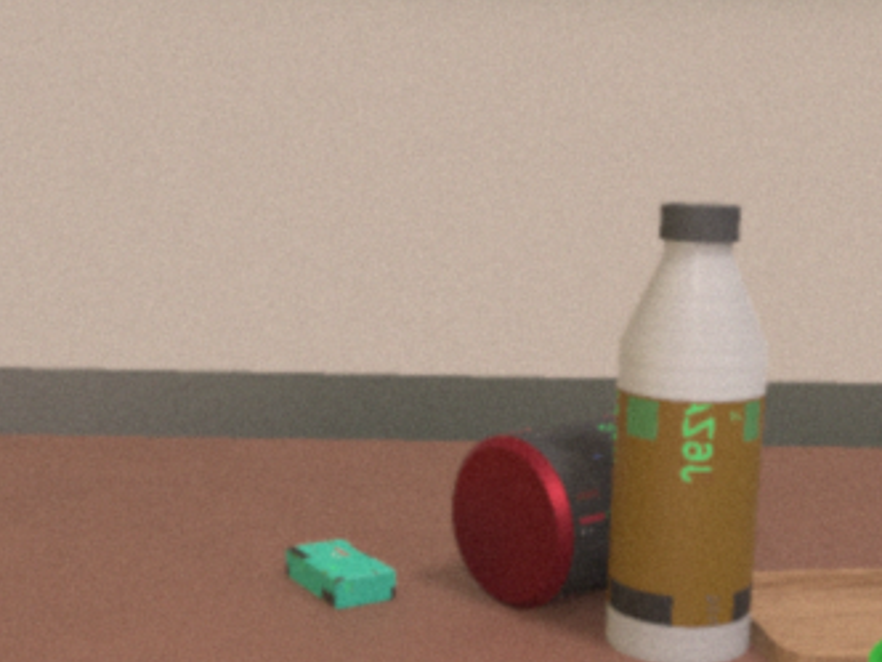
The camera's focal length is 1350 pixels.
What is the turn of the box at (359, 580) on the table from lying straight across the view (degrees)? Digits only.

60

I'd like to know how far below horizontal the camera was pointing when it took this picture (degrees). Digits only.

8

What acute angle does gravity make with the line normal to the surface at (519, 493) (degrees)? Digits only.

90

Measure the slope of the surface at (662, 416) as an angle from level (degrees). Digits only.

90

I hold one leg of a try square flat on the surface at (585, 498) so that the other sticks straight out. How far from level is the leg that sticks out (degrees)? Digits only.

26

